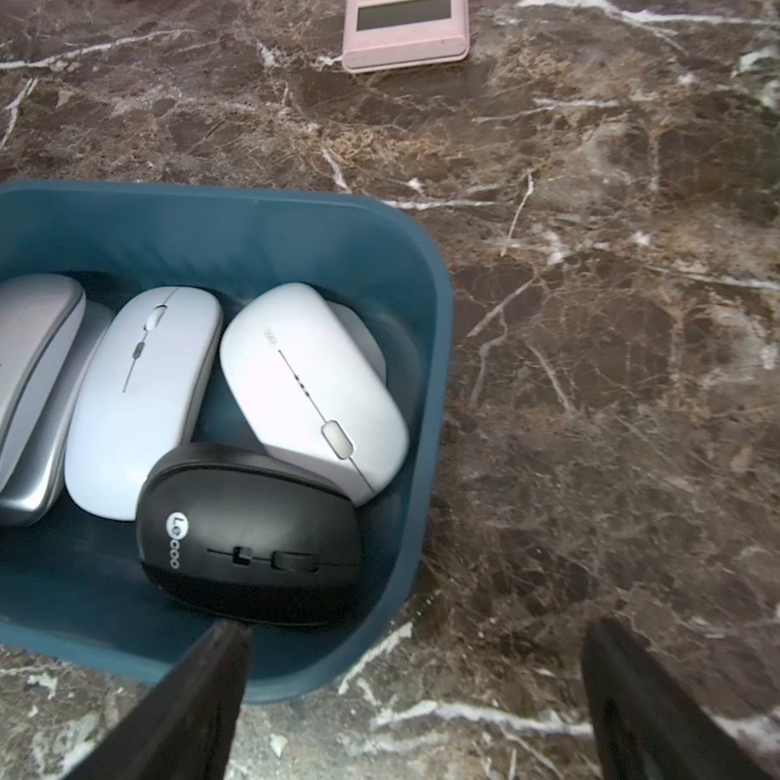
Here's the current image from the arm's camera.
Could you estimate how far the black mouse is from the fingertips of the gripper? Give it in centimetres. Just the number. 9.0
